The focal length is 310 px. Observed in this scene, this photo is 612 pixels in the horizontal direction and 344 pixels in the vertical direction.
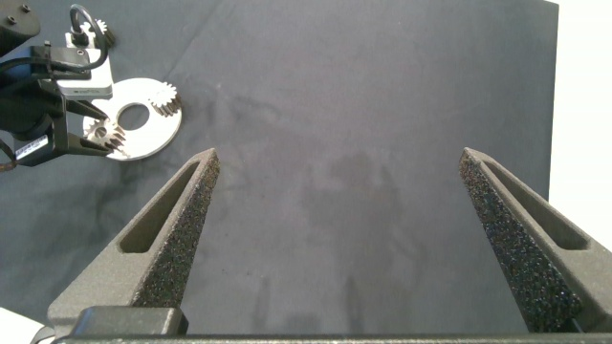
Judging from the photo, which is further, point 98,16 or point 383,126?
point 98,16

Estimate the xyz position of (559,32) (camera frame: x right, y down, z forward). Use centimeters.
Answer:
(45.6, -25.6, 56.3)

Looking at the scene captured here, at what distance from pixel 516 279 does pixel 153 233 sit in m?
0.105

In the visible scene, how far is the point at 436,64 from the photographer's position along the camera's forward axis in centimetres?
52.8

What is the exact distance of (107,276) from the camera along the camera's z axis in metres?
0.071

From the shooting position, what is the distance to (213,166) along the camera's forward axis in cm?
12.1

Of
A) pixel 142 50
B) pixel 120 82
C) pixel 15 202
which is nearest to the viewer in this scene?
pixel 15 202

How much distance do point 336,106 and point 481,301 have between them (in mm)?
335

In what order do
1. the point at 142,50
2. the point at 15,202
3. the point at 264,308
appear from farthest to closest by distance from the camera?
the point at 142,50 → the point at 15,202 → the point at 264,308

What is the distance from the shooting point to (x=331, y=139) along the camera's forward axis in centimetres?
46.7

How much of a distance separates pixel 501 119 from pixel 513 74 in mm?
102

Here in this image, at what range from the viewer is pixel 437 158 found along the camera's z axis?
1.513 ft

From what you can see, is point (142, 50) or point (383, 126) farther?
point (142, 50)

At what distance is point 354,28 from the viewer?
21.70 inches

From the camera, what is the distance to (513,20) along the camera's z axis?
572 millimetres

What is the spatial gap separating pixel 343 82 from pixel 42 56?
1.235ft

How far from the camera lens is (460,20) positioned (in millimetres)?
568

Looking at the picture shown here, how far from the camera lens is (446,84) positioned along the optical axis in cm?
51.2

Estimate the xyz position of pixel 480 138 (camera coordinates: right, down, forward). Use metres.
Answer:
(0.262, -0.053, 0.476)

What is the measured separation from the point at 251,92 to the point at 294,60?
0.304 feet

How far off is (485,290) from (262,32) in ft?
1.714

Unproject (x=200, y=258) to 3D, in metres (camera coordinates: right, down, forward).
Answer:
(-0.141, 0.110, 0.396)

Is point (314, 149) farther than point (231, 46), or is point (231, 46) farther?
point (231, 46)
